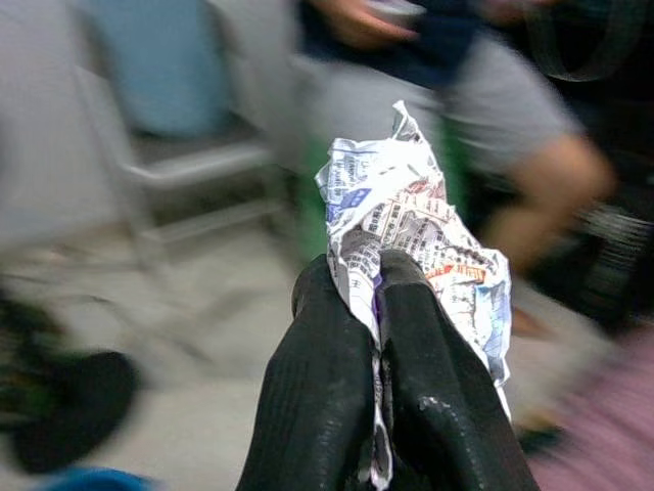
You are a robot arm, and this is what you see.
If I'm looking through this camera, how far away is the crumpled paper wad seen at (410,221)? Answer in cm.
~10.5 cm

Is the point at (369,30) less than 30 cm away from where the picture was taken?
nope

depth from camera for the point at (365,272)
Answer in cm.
~7.5 cm

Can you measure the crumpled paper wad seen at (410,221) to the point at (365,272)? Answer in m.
~0.035 m

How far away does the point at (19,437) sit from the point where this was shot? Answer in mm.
~859 mm

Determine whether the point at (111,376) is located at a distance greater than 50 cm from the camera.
yep

